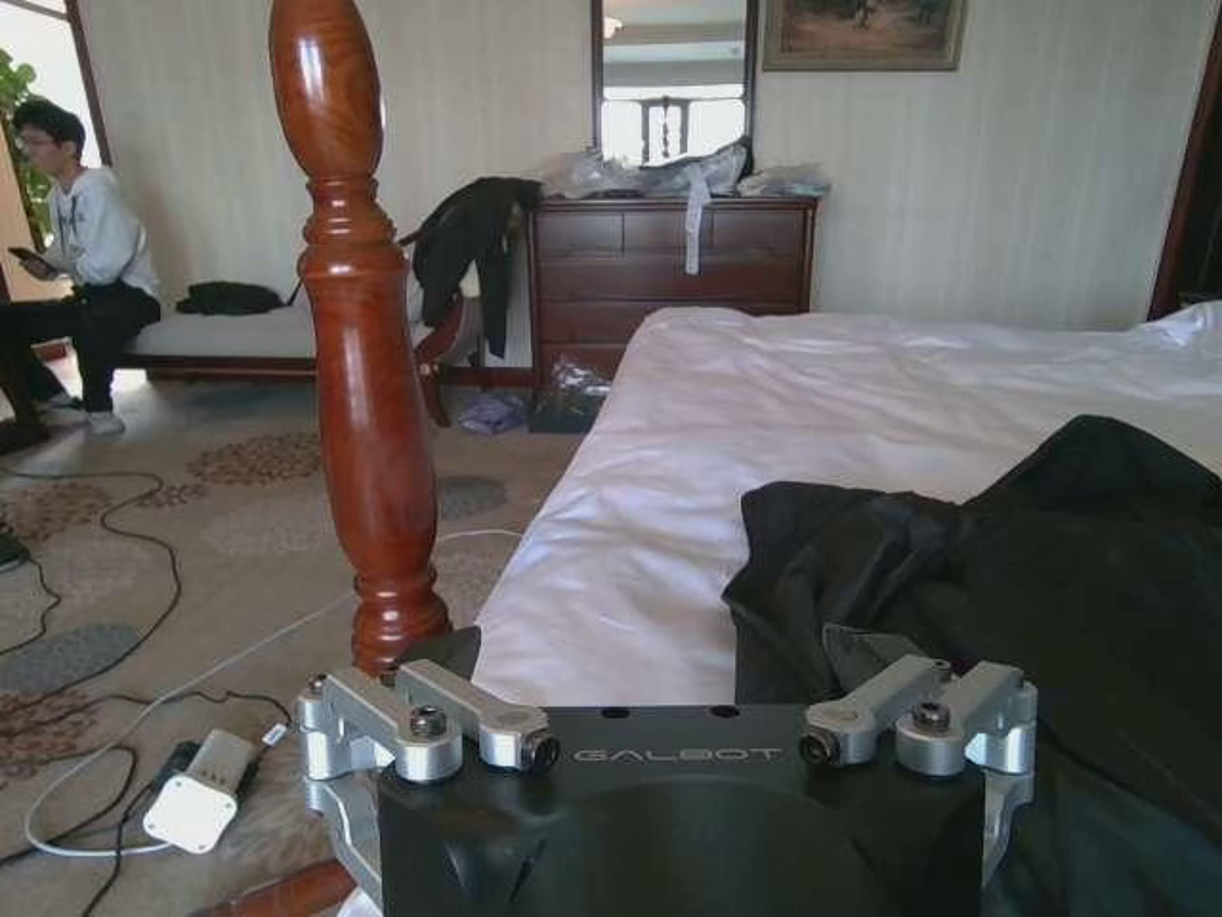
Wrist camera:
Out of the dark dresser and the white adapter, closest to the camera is the white adapter.
